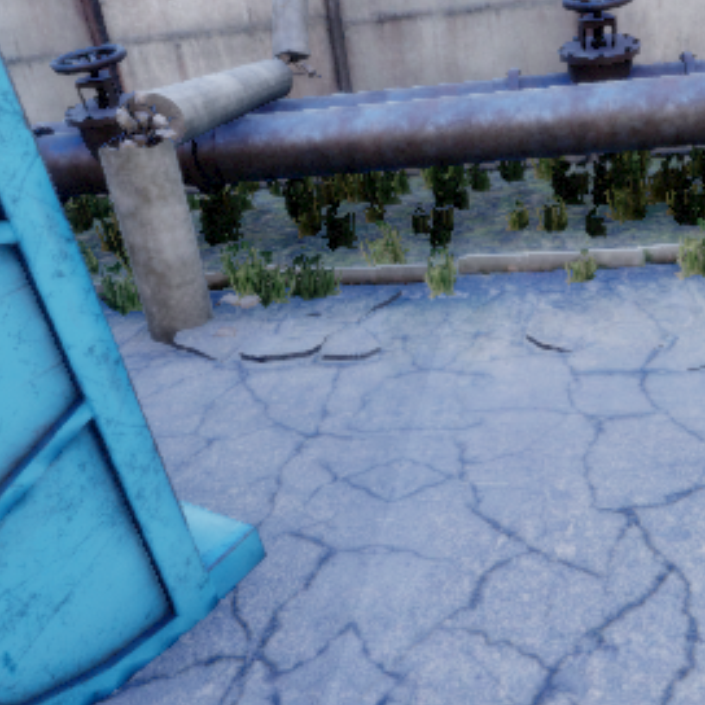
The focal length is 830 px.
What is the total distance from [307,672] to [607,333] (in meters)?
3.12

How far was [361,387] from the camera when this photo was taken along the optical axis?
5.20 metres

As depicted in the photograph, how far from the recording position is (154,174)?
19.4ft

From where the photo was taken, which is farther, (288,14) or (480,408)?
(288,14)

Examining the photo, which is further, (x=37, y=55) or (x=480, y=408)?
(x=37, y=55)

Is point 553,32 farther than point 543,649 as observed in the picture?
Yes

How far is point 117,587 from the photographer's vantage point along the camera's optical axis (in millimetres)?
3195

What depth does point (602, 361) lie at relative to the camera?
4.99 metres

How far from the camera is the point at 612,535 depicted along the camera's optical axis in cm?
350

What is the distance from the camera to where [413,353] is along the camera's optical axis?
5.54 metres

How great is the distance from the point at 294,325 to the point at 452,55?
192 inches

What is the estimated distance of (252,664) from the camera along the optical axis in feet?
10.5

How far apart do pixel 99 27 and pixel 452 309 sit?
21.7 feet

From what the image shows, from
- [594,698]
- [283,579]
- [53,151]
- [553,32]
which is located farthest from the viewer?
[553,32]

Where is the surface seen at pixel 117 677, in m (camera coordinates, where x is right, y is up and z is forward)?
(-0.85, -1.21, 3.20)

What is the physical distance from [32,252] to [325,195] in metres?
7.03

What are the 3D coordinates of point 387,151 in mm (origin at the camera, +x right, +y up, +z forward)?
(337, 1741, 7207)

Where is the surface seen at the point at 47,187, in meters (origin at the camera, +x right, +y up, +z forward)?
(-0.93, 0.51, 2.71)

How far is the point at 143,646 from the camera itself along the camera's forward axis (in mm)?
3278

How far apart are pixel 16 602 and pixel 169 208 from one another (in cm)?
365

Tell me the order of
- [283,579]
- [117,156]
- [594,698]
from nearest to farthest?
[594,698]
[283,579]
[117,156]

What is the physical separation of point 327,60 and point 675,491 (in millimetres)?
7708

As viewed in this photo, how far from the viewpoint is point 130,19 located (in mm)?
10322
